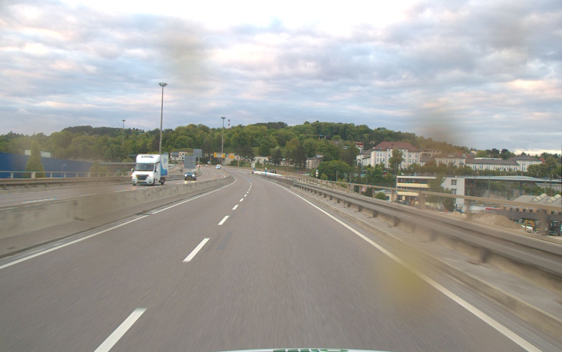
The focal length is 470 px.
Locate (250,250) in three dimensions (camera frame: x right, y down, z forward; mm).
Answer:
(-718, 1506, 9670)

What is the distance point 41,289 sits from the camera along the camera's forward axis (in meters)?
6.31

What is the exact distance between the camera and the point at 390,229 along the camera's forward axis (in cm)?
1190

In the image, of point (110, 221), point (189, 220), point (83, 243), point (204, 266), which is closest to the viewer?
point (204, 266)

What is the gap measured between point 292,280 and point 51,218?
25.4 feet

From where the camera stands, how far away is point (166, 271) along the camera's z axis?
753cm

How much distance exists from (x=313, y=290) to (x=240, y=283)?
121 cm

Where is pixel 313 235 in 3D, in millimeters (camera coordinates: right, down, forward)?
(698, 1519, 12038)

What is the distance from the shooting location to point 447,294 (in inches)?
242

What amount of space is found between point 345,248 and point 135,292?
5120mm

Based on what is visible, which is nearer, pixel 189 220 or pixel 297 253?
pixel 297 253

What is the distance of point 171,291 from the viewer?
6.29 m

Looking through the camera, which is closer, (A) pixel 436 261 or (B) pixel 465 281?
(B) pixel 465 281

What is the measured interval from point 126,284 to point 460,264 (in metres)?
4.97

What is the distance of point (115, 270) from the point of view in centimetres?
758

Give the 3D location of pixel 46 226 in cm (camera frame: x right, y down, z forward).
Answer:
(-584, 124, 1154)

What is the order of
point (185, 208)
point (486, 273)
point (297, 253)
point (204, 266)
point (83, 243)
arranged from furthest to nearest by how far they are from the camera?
point (185, 208) → point (83, 243) → point (297, 253) → point (204, 266) → point (486, 273)

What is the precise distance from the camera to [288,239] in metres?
11.2

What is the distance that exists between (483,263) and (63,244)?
836cm

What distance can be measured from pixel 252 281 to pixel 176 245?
3.79 meters

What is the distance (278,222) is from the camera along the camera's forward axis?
15153mm

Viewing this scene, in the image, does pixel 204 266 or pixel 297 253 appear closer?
pixel 204 266

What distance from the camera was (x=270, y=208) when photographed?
21401 millimetres
